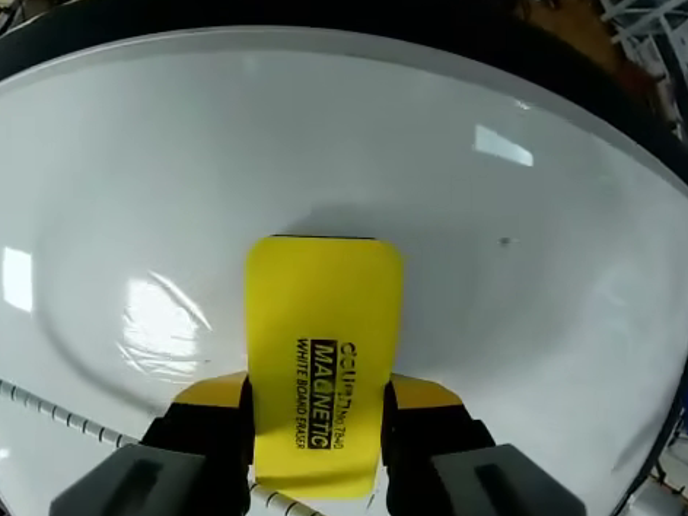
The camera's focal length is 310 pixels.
From where the picture was taken, the point at (200, 172) is about 11.8 cm away.
From where the picture was taken, the whiteboard located at (136, 180) is about 11.4 cm away.
From where the picture was taken, the eraser located at (322, 347) is about 8.8 cm away.
From where the picture was taken, the point at (382, 279) is about 8.9 cm away.
From where the picture was taken, the point at (370, 145) is about 12.4 cm away.
From where the picture was taken, the point at (535, 442) is about 14.6 cm away.
The point at (442, 94) is at a depth of 12.6 cm.
The distance from the whiteboard located at (136, 180) to the eraser located at (322, 347) is 11.1 cm.
